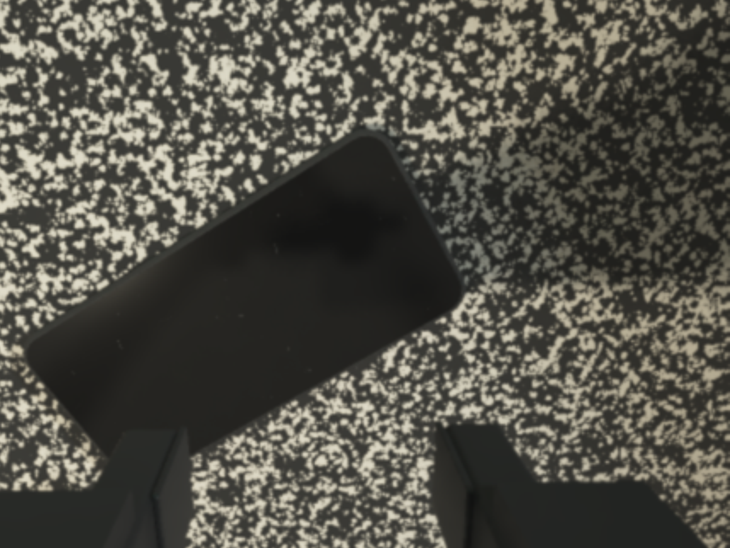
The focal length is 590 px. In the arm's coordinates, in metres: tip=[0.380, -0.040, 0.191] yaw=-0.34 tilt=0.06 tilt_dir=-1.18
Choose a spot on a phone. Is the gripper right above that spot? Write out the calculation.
Phone: at (256, 303)
Going straight down, the gripper lands at: (297, 311)
Offset right in the picture ≈ -0.015 m
Offset up in the picture ≈ 0.003 m
Picture right, in the arm's axes = (cos(yaw), sin(yaw)) = (cos(-0.34), sin(-0.34)) = (0.943, -0.333)
Picture up, in the arm's axes = (-sin(yaw), cos(yaw)) = (0.333, 0.943)
Move = offset right * picture right + offset up * picture up = -0.015 * (0.943, -0.333) + 0.003 * (0.333, 0.943) = (-0.013, 0.008) m
Goal = tip + move = (0.380, -0.040) + (-0.013, 0.008) = (0.367, -0.032) m
Distance to move = sqrt((-0.013)^2 + 0.008^2) = 0.015 m
Lined up (within 0.02 m)? 0.015 < 0.02, so yes
